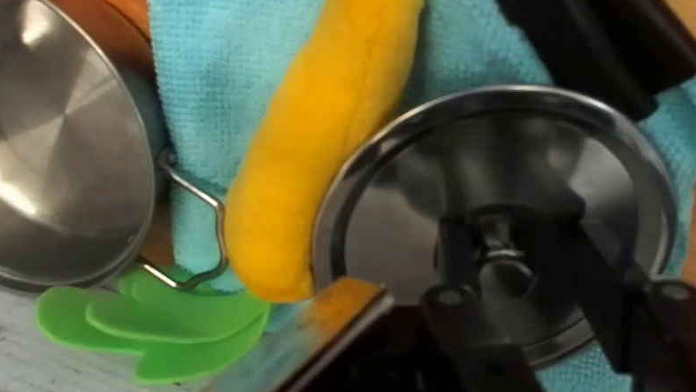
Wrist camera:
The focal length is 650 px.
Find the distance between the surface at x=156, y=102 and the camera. Seen from the camera, the surface at x=156, y=102 lies at a depth of 192 mm.
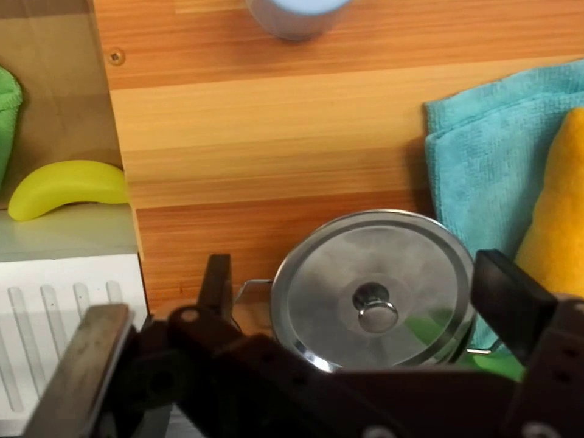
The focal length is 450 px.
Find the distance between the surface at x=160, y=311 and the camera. Seen from the camera, the surface at x=160, y=311 lies at a depth of 246 mm.
